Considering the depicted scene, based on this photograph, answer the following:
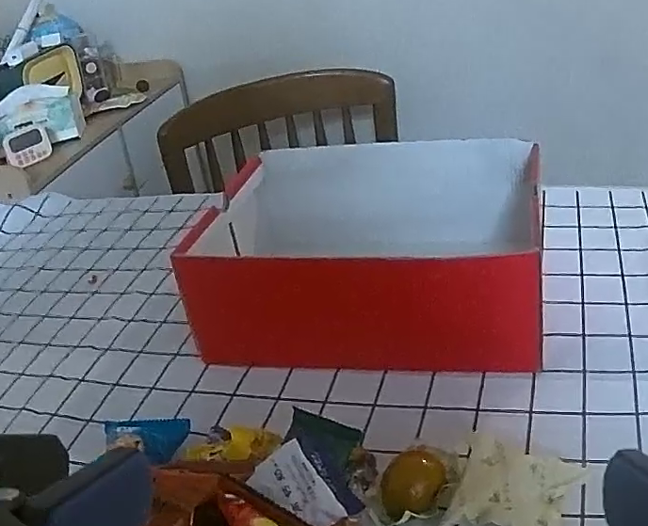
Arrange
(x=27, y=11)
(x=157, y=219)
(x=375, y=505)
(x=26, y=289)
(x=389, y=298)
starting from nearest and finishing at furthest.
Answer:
(x=375, y=505) → (x=389, y=298) → (x=26, y=289) → (x=157, y=219) → (x=27, y=11)

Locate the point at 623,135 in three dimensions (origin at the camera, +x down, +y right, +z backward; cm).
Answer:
(-27.6, 62.4, -136.4)

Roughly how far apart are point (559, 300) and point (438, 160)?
18.0 centimetres

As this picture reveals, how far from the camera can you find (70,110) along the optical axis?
1162 mm

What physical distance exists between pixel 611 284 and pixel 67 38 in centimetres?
124.8

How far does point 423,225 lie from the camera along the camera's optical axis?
0.696m

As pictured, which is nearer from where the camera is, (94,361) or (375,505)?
(375,505)

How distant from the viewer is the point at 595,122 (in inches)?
53.79

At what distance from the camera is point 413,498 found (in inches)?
15.87

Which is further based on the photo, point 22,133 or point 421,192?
point 22,133

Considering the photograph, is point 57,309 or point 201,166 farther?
point 201,166

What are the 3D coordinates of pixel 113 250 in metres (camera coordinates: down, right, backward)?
(-0.016, -0.254, -0.820)

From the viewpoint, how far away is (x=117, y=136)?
124.5 cm

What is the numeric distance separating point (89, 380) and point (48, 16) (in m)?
1.126

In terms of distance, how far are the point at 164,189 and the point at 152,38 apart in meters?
0.368

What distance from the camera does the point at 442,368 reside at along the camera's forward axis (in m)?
0.527

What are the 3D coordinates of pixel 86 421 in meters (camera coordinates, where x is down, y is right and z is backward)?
(0.129, -0.199, -0.548)

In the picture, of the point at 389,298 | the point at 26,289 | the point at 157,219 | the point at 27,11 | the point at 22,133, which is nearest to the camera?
the point at 389,298

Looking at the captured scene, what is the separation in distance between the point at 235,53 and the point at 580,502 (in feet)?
4.210

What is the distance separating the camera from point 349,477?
423 millimetres

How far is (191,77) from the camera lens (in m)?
1.522

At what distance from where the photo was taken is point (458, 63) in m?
1.376

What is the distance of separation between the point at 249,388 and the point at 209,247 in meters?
0.127
